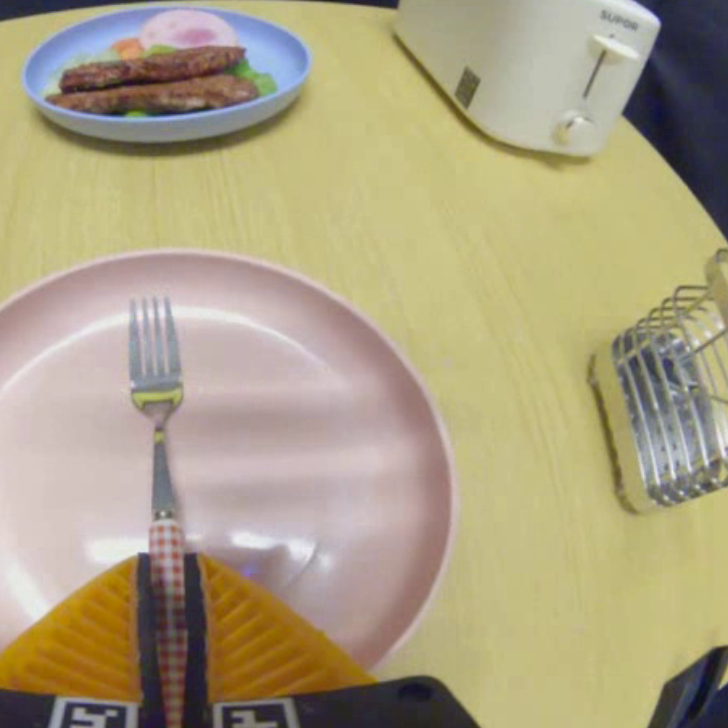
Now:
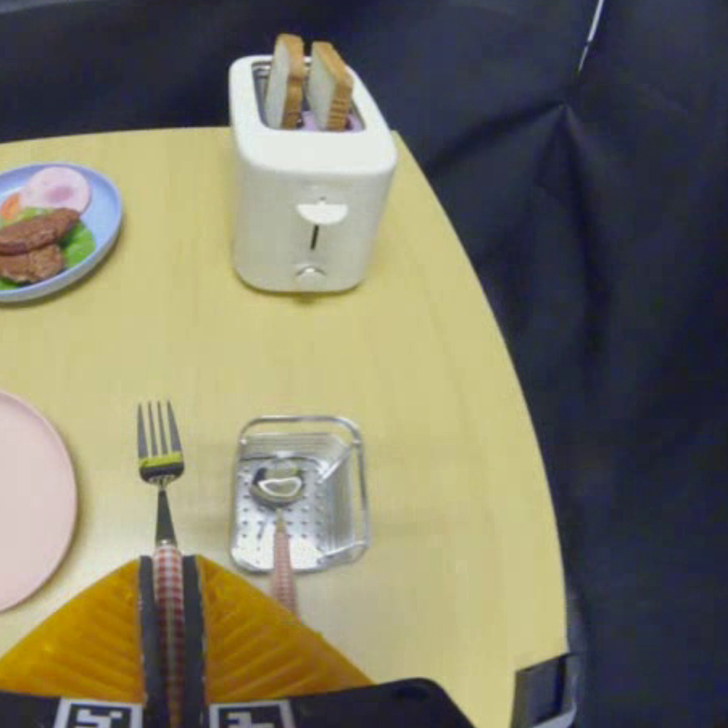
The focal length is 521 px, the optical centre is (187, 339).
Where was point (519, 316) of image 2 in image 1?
hidden
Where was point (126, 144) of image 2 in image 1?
[247, 9]
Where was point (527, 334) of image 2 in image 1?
hidden
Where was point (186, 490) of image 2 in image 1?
[554, 402]
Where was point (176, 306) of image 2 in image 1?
[418, 160]
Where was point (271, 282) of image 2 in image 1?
[523, 137]
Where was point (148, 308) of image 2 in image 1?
[384, 159]
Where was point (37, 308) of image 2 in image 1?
[215, 155]
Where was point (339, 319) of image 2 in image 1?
[590, 191]
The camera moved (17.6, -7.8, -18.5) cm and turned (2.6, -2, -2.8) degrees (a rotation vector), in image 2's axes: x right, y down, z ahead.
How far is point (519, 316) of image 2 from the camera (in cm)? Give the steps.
Match in image 1: hidden, so can't triangulate
Depth by eye ≈ 89.5 cm
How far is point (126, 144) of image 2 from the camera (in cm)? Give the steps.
Match in image 1: (247, 9)
Lens distortion: too large to triangulate
Depth by eye ≈ 63.2 cm
